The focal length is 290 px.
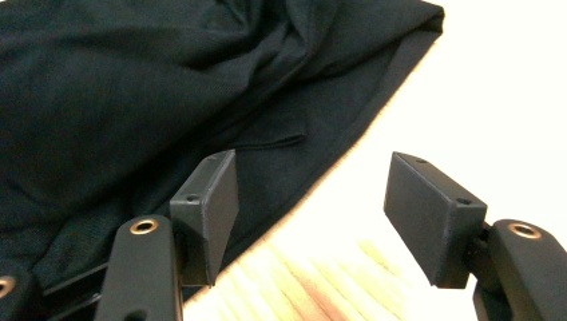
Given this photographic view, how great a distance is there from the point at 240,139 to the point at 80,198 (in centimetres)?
6.4

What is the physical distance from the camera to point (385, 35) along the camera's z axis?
163 mm

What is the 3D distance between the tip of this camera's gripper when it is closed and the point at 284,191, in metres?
0.022

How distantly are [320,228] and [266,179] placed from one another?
0.032m

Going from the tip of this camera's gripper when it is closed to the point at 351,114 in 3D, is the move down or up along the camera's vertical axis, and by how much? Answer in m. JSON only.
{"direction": "up", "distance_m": 0.031}

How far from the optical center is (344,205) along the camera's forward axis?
127mm

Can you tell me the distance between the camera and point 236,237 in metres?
0.119

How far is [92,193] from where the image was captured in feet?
0.319

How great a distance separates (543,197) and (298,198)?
0.352ft

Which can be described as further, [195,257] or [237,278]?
[237,278]

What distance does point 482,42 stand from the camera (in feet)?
0.616

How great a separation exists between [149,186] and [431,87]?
15.6 cm

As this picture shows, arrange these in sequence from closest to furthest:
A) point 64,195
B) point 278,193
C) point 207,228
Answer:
point 207,228 < point 64,195 < point 278,193

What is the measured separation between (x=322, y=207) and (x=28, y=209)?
106mm

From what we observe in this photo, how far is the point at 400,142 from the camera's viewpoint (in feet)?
0.476

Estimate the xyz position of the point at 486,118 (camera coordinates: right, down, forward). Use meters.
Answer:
(0.107, -0.022, 0.152)

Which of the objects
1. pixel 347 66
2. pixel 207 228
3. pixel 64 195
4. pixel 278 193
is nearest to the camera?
pixel 207 228

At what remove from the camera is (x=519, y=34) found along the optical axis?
0.191 meters

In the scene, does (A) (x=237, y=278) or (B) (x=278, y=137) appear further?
(B) (x=278, y=137)

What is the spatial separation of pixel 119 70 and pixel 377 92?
12.4 centimetres

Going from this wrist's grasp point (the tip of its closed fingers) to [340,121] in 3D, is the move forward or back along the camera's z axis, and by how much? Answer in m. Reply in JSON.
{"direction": "forward", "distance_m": 0.039}

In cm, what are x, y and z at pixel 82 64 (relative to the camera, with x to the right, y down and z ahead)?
(-6.0, -2.9, 8.7)

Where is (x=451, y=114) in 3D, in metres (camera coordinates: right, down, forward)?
(0.090, -0.024, 0.154)

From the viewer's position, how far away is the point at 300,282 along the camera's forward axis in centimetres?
11.0

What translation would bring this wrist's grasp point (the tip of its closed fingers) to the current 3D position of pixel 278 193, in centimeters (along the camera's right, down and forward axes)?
(-1.1, 0.8, 1.8)

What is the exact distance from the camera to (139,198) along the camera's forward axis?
0.108m

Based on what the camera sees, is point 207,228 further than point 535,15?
No
